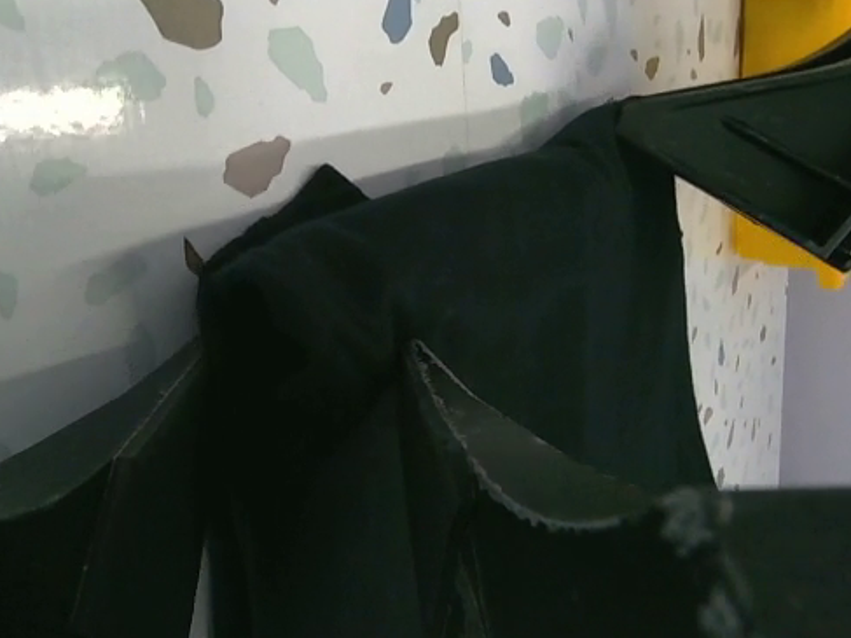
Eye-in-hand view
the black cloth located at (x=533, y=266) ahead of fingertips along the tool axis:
63 mm.
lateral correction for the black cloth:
Right.
